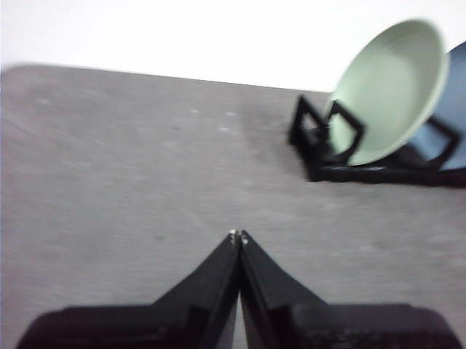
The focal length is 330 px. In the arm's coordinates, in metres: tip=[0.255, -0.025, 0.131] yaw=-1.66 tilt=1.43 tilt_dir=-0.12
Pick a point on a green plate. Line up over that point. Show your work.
Green plate: at (390, 90)
Going straight down, the gripper lands: below the image
Offset right in the image ≈ 0.209 m
Offset up in the image ≈ 0.347 m
Image right, in the arm's axes = (cos(yaw), sin(yaw)) = (cos(-1.66), sin(-1.66)) = (-0.089, -0.996)
Image up, in the arm's axes = (-sin(yaw), cos(yaw)) = (0.996, -0.089)
Move = offset right × image right + offset up × image up = 0.209 × (-0.089, -0.996) + 0.347 × (0.996, -0.089) = (0.327, -0.239) m
New position = tip + move = (0.255, -0.025) + (0.327, -0.239) = (0.582, -0.264) m
Length of the move = √(0.327² + (-0.239)²) = 0.405 m
Already lined up (within 0.02 m)? 0.405 ≥ 0.02, so no
